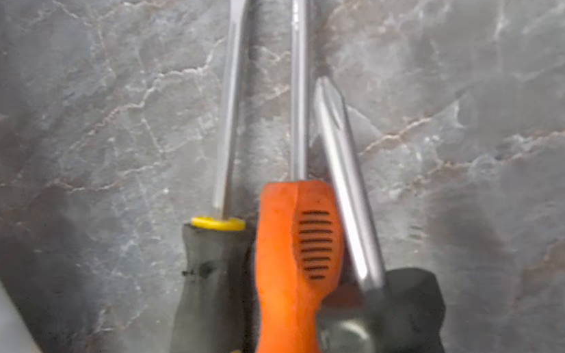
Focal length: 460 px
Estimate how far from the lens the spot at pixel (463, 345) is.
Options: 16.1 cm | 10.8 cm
10.8 cm
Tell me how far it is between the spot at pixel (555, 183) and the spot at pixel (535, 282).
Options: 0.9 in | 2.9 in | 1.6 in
0.9 in
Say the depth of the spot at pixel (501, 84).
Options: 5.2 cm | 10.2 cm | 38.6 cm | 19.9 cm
10.2 cm
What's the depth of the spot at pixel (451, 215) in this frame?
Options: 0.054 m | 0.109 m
0.109 m
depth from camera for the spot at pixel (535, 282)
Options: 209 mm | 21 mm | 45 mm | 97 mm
97 mm
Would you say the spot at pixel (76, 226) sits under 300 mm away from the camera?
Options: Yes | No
Yes
